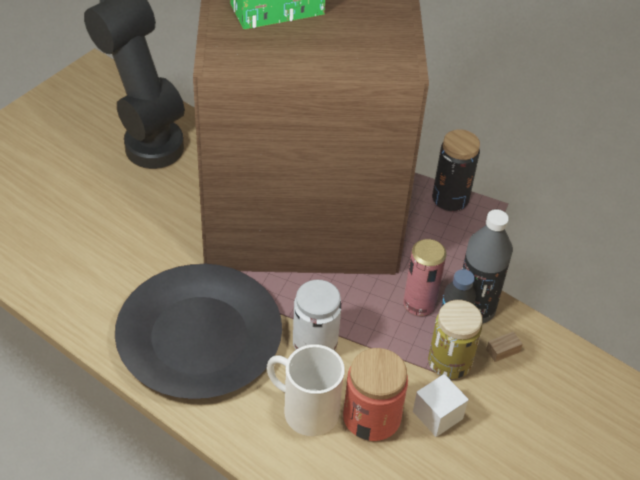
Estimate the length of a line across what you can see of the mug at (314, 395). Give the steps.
True span ≈ 13.1 cm
Edges: (298, 349), (327, 431)
Span in pixels = √((327 - 298)² + (431 - 349)²) = 87 px
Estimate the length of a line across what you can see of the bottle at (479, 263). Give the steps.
True span ≈ 6.4 cm
Edges: (464, 259), (506, 271)
Span in pixels = √((506 - 464)² + (271 - 259)²) = 44 px
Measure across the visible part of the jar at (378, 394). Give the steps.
True span ≈ 8.1 cm
Edges: (346, 390), (404, 398)
Span in pixels = √((404 - 346)² + (398 - 390)²) = 59 px
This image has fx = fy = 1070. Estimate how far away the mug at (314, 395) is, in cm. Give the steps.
Depth = focal length · true span / span in pixels = 1070 · 13.1 / 87 = 161.1 cm
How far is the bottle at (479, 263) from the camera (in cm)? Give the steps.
Depth = focal length · true span / span in pixels = 1070 · 6.4 / 44 = 155.6 cm
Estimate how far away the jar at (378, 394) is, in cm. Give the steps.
Depth = focal length · true span / span in pixels = 1070 · 8.1 / 59 = 146.9 cm
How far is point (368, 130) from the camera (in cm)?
151.7
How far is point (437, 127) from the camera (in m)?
3.161
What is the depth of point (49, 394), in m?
2.495
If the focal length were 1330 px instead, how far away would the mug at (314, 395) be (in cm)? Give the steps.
Depth = focal length · true span / span in pixels = 1330 · 13.1 / 87 = 200.3 cm
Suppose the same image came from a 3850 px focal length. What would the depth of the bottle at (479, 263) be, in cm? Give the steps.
Depth = focal length · true span / span in pixels = 3850 · 6.4 / 44 = 560.0 cm
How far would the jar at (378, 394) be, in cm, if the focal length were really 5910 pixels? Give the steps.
Depth = focal length · true span / span in pixels = 5910 · 8.1 / 59 = 811.4 cm
